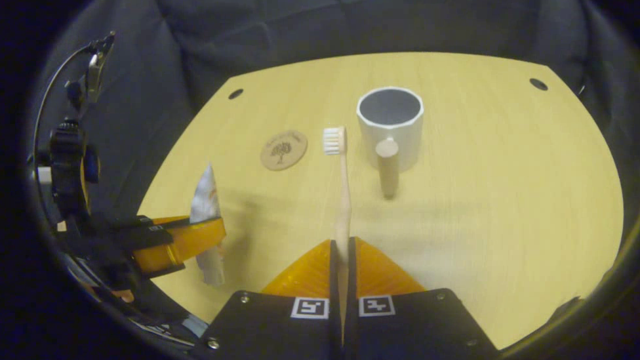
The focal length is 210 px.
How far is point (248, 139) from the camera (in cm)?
41.2
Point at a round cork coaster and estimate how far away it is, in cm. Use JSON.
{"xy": [283, 151], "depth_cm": 36.8}
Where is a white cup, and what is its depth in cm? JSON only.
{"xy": [391, 109], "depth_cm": 26.4}
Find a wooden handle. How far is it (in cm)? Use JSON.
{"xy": [388, 147], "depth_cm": 18.8}
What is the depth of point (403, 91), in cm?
23.6
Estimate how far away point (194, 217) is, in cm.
16.8
